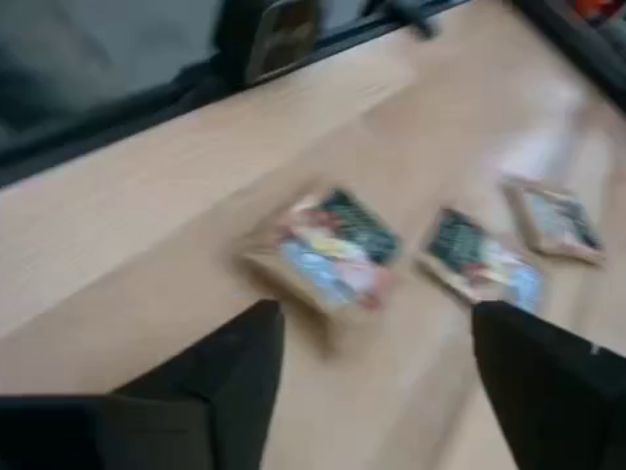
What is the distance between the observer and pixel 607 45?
1.653ft

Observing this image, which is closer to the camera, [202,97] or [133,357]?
[133,357]

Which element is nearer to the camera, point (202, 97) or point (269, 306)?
point (269, 306)

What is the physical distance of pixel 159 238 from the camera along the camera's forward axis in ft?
0.55

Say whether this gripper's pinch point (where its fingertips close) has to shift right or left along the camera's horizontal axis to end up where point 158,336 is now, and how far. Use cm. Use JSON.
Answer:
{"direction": "left", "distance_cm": 7.0}

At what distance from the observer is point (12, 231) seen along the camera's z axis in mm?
145

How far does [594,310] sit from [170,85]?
285mm

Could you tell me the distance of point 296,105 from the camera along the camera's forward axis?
24.3 centimetres

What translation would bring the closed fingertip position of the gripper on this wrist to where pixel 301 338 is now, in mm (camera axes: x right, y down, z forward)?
(-21, 22, 60)

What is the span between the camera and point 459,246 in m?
0.24

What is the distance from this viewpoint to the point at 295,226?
196 millimetres

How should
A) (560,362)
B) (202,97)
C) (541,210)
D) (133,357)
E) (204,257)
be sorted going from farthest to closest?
(541,210) > (202,97) > (204,257) > (133,357) > (560,362)

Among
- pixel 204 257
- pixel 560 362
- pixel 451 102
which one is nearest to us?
pixel 560 362

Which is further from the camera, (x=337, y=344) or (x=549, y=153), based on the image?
(x=549, y=153)

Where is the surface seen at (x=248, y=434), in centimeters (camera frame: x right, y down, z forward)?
(-1.2, 3.6, 7.6)

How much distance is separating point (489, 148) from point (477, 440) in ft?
0.71

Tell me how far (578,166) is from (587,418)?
1.225 feet

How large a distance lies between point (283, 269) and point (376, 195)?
0.256 ft

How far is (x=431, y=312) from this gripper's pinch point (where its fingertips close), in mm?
106

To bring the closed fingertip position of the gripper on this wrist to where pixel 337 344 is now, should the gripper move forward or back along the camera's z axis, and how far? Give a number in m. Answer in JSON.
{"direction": "forward", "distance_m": 0.065}

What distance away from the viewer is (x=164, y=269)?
0.16m

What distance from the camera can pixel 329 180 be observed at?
22.2cm

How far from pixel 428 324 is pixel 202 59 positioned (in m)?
0.18

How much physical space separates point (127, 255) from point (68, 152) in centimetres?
5.0

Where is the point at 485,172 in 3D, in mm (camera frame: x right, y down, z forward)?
(122, -44, 292)

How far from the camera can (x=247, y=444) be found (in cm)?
7.6

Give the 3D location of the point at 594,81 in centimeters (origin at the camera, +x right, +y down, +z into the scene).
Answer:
(34.2, -18.7, 49.2)
